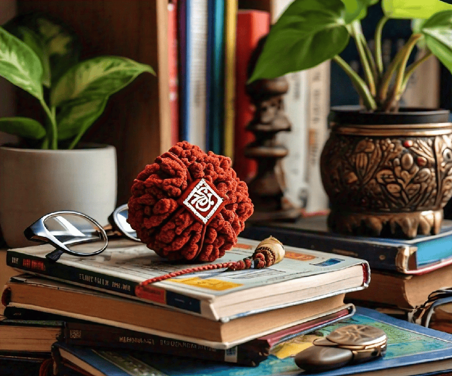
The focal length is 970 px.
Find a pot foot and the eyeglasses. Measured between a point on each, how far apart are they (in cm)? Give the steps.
Pot foot: at (386, 223), depth ≈ 72.2 cm
Eyeglasses: at (78, 232), depth ≈ 66.1 cm
Offset in the image plane ≈ 22.0 cm
Depth offset = 72.2 - 66.1 = 6.1 cm
Distance = sqrt(offset in the image plane^2 + depth offset^2) = sqrt(22.0^2 + 6.1^2) = 22.8 cm
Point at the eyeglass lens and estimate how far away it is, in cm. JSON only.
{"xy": [75, 232], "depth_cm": 65.8}
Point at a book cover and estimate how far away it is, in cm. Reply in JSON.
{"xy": [207, 284], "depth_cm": 57.2}
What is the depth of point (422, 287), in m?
0.711
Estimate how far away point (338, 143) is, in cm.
73.8
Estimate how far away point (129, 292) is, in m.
0.578
